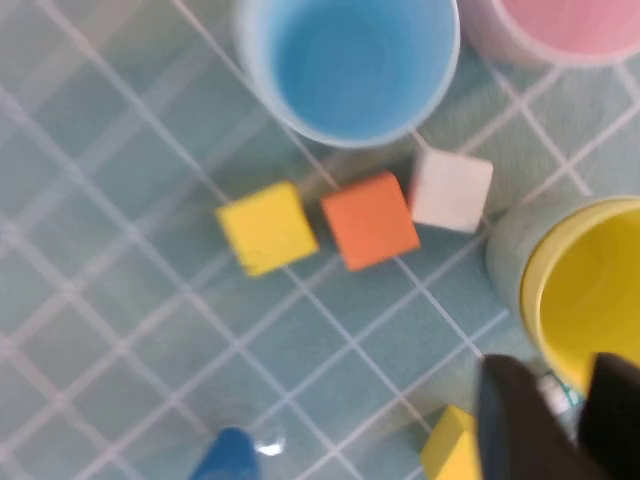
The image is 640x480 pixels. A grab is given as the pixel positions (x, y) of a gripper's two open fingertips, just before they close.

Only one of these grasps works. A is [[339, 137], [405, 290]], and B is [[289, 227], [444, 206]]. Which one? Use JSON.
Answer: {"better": "A", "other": "blocked"}

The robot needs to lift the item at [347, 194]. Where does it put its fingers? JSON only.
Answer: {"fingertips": [[351, 169], [386, 261]]}

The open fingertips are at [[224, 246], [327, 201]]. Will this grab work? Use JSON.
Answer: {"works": false, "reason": "blocked"}

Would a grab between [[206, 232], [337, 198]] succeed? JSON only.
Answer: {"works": false, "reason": "blocked"}

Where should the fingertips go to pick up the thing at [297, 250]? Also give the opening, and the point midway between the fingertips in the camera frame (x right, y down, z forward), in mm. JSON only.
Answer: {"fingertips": [[255, 180], [292, 268]], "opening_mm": 49, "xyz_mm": [-25, -11, 315]}

